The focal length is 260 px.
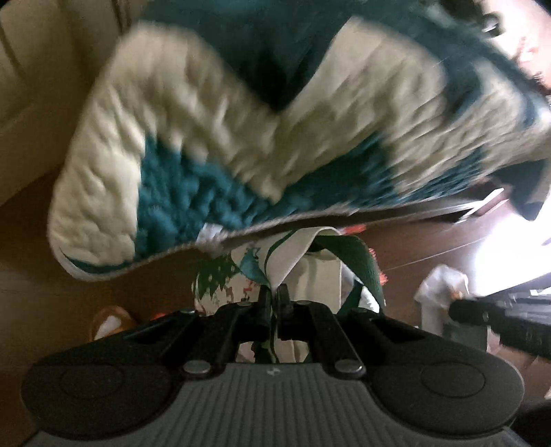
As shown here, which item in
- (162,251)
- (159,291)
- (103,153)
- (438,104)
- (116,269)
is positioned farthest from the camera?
(159,291)

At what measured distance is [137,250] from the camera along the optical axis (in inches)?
7.15

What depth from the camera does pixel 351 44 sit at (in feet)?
0.342

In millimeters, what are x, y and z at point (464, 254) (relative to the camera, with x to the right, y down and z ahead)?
(445, 63, 474)

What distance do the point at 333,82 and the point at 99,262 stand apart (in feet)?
0.637

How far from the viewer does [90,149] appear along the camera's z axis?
0.354ft

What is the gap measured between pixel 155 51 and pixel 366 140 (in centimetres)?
13.8

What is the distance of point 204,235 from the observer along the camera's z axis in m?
0.226

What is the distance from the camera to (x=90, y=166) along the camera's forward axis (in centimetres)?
11.3

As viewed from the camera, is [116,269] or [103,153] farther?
[116,269]

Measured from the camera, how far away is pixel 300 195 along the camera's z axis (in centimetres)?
22.7

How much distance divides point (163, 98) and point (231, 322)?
10.6 centimetres

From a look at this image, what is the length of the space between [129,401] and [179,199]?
0.481 feet

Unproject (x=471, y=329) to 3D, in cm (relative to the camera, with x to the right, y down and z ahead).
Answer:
(14.4, 7.4, 13.4)

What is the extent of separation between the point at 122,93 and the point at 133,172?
0.048m

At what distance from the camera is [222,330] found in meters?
0.075

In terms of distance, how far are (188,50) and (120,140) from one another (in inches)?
2.27

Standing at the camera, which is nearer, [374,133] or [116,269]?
[374,133]

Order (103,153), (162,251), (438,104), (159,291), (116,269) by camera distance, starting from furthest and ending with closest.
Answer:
(159,291), (162,251), (116,269), (438,104), (103,153)

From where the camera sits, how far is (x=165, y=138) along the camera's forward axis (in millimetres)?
127

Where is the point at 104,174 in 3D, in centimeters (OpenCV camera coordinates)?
(-9.3, -2.9, 11.9)

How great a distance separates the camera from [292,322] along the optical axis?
9.5 centimetres
